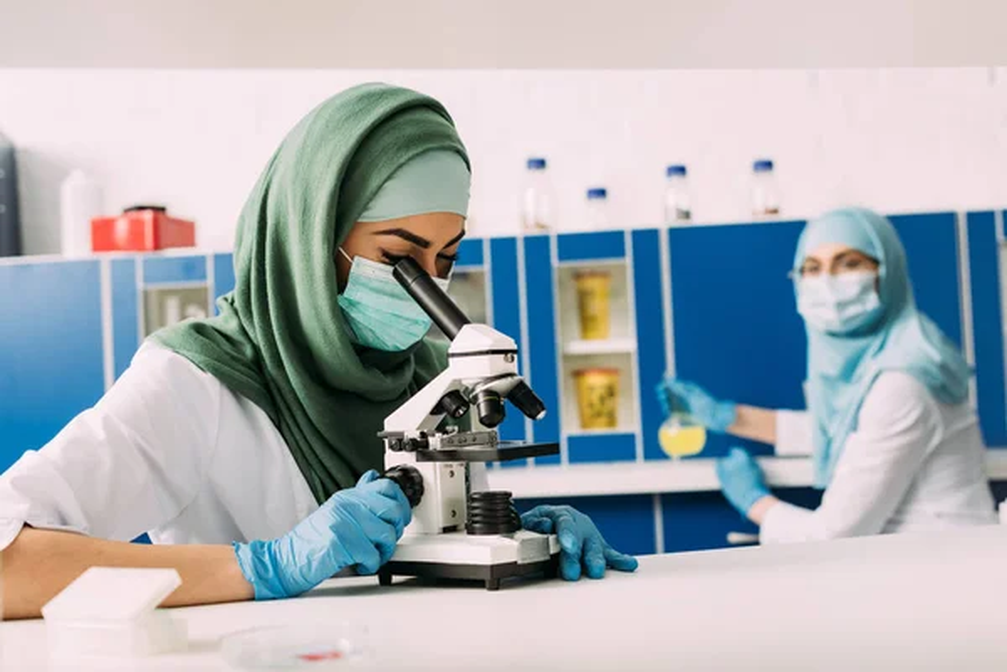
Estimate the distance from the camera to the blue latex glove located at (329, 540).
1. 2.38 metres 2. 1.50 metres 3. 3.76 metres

2

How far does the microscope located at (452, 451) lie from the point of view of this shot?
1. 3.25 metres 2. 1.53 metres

2

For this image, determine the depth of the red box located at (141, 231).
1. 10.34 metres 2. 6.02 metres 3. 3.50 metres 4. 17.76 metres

3

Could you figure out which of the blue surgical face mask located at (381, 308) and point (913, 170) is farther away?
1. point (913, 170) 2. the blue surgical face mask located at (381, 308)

1

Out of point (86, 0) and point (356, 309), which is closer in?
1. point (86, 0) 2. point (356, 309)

1

